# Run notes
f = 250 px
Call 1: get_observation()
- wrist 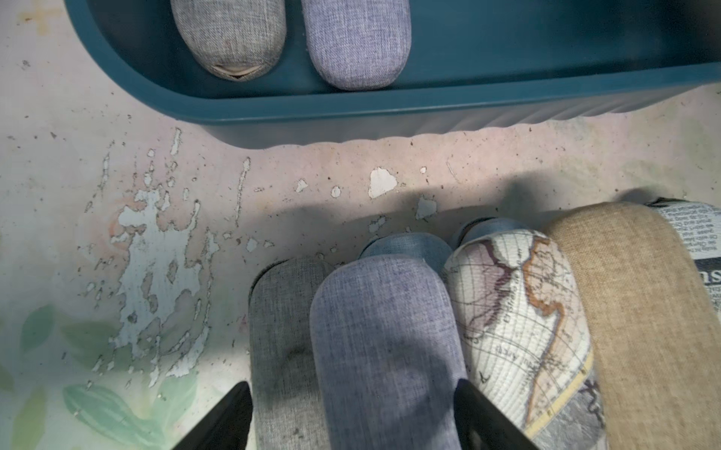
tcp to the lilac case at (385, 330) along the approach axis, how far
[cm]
0.7 centimeters.

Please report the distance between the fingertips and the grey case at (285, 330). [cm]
5.2 centimeters.

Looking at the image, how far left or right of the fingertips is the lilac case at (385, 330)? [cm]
Right by 1.2 centimeters.

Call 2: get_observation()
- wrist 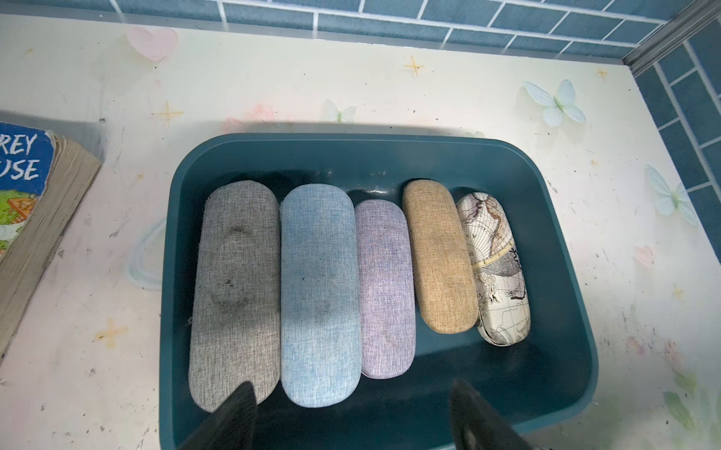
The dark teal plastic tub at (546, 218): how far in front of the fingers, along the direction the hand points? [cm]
17.3 centimeters.

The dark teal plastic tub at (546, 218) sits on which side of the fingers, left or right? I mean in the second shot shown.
Right.

